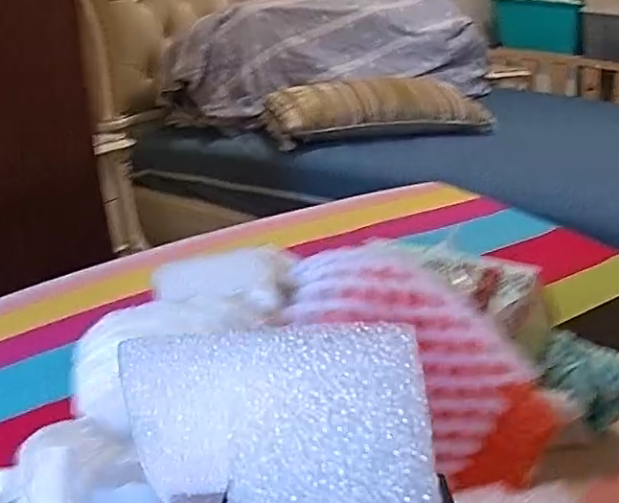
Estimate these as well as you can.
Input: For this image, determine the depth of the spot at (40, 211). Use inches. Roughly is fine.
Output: 29 in
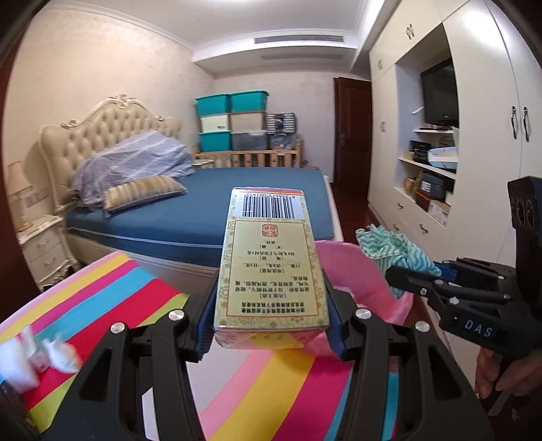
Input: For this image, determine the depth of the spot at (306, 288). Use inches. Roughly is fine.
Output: 4 in
